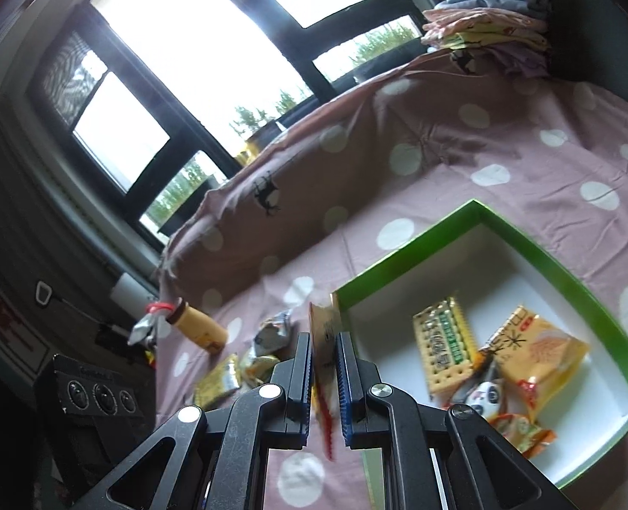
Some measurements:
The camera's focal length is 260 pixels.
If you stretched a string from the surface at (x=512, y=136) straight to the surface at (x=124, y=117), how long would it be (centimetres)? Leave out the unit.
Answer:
159.4
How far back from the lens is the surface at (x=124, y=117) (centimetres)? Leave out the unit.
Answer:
98.6
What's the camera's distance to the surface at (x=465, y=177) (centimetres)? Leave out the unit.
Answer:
38.5
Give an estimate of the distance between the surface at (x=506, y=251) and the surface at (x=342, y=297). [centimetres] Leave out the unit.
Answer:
19.5
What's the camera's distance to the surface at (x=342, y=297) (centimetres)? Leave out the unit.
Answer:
29.9
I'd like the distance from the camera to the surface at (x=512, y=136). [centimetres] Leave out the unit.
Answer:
36.3
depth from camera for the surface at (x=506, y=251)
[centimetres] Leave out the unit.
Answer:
23.2
